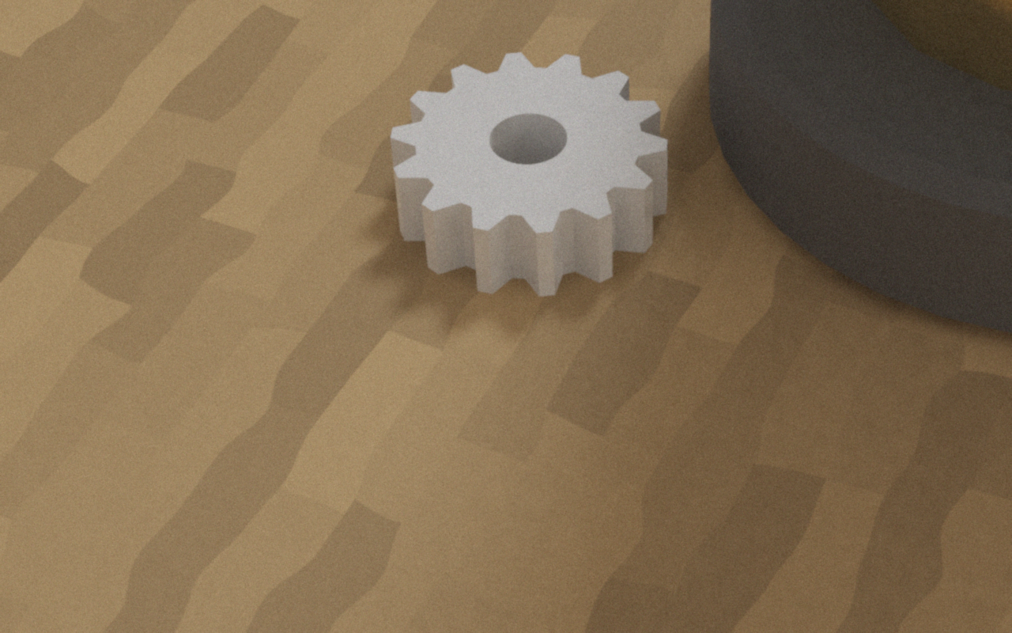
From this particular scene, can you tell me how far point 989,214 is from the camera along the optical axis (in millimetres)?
378

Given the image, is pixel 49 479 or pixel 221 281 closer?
pixel 49 479

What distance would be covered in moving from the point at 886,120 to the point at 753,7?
40mm

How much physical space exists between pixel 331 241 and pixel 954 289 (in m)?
0.119

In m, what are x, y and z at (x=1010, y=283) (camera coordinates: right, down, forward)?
(0.089, -0.006, 0.387)

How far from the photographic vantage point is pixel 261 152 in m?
0.446

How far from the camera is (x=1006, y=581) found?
0.361 metres

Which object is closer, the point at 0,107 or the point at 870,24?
the point at 870,24

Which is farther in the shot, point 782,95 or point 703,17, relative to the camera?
point 703,17

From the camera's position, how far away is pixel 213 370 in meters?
0.403

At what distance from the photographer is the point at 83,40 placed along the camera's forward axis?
474 mm

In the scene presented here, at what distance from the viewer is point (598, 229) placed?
1.328 feet

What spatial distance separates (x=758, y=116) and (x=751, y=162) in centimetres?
1.3

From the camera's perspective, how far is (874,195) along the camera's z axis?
38.9 cm

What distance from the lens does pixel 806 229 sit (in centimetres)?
40.9

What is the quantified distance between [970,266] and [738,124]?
2.19 inches

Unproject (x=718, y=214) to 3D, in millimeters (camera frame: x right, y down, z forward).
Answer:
(41, -20, 427)
